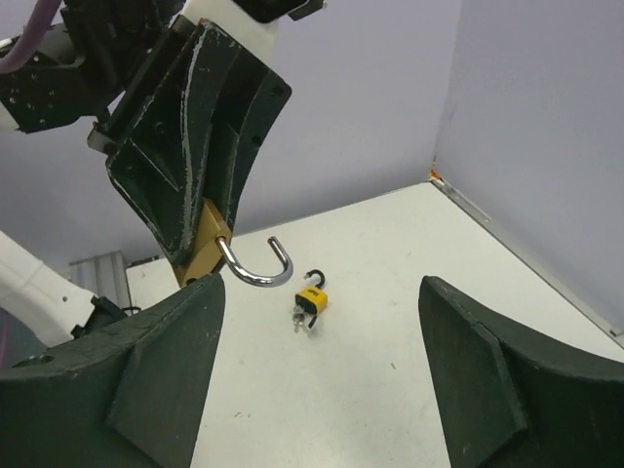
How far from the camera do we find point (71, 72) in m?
0.284

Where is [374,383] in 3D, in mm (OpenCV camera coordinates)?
(94, 221, 622)

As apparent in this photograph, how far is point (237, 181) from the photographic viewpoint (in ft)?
0.764

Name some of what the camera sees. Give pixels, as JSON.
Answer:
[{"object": "hooked shackle", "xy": [260, 280]}]

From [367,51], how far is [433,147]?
32.5 centimetres

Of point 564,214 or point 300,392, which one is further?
point 564,214

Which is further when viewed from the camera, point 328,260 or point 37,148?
point 328,260

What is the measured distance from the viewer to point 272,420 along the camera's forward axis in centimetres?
58.5

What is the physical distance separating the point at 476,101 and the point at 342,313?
0.520 metres

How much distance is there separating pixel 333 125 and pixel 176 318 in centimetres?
80.2

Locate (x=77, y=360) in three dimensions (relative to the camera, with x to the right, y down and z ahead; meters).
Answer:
(-0.041, 0.022, 0.076)

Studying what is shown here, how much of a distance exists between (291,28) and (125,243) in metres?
0.506

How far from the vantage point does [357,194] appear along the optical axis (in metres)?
1.008

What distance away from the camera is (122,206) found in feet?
2.581

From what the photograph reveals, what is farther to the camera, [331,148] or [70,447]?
[331,148]

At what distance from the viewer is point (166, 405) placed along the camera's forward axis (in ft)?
0.321

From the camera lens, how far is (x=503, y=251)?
2.748ft

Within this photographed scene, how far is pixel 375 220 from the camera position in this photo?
914mm
